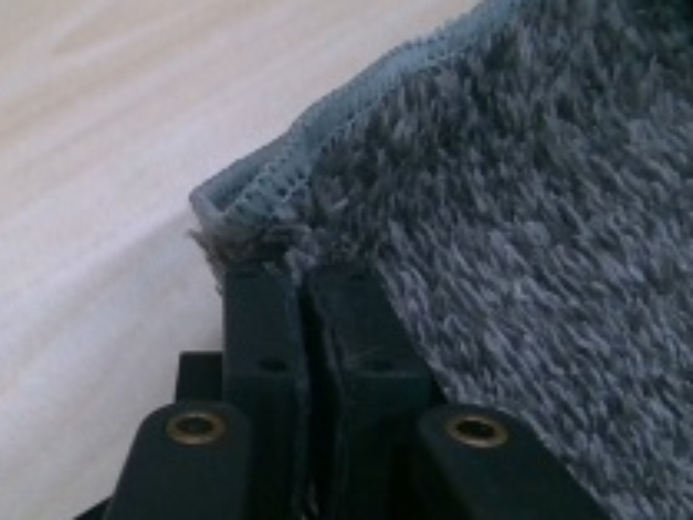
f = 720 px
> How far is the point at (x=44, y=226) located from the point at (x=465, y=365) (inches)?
3.6 in
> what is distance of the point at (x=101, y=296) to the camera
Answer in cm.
14.5 cm
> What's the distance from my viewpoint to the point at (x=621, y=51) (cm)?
15.0 cm
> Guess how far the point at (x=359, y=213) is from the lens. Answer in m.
0.116 m
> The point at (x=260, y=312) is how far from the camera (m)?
0.089 m
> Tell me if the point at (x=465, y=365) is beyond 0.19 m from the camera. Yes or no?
No
